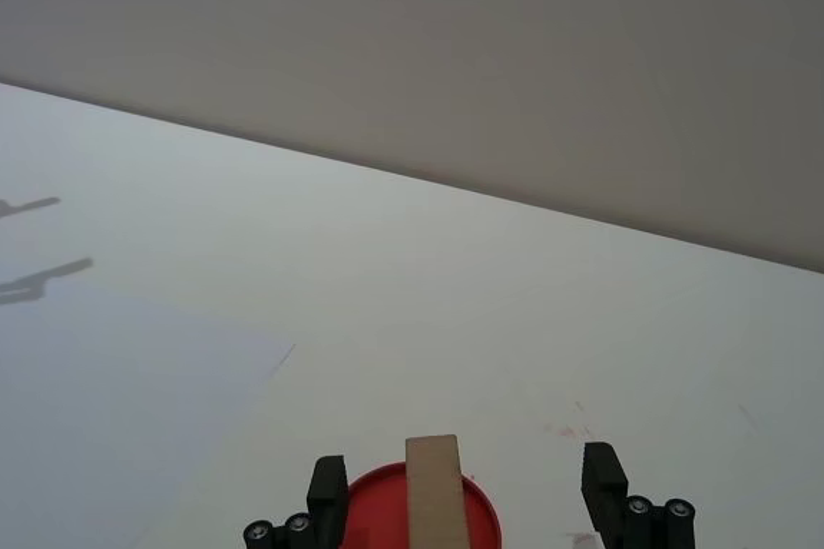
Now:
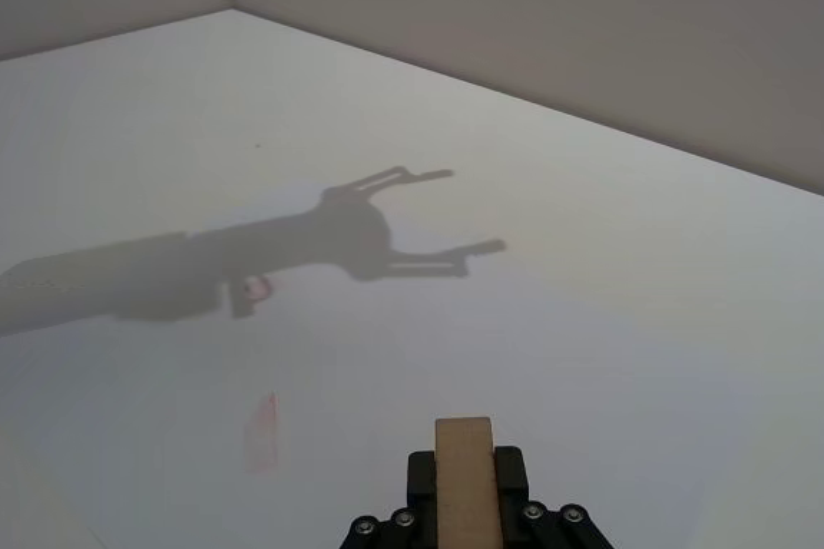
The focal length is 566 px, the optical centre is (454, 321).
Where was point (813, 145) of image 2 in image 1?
[386, 131]
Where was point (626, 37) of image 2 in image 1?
[220, 54]
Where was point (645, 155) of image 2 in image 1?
[261, 158]
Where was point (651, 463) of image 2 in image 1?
[185, 425]
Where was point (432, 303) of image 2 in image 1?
[1, 328]
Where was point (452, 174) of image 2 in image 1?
[57, 201]
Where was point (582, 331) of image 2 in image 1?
[151, 326]
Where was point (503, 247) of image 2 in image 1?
[89, 265]
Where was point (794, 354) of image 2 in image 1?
[338, 308]
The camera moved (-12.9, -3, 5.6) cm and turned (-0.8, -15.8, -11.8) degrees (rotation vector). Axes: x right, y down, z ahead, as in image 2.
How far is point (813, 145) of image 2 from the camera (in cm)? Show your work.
Same point in image 1: (386, 131)
Lens distortion: small
Corrected for the turn = (386, 131) rotated by (0.8, 15.8, 11.8) degrees = (584, 126)
Disparity in x = 584 - 813 = -229 px
Pixels from centre = 584 - 454 = 130 px
Depth = (focal length * move right - pixels from centre * move ahead) / disparity = (566 * (-12.9) - 130 * 5.6) / (-229) = (-7301.4 - 728) / (-229) = -8029.4 / (-229) = 35.1 cm
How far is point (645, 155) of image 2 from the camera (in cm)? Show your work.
Same point in image 1: (261, 158)
Lens distortion: small
Corrected for the turn = (261, 158) rotated by (0.8, 15.8, 11.8) degrees = (459, 138)
Disparity in x = 459 - 645 = -186 px
Pixels from centre = 459 - 454 = 5 px
Depth = (focal length * move right - pixels from centre * move ahead) / disparity = (566 * (-12.9) - 5 * 5.6) / (-186) = (-7301.4 - 28) / (-186) = -7329.4 / (-186) = 39.4 cm
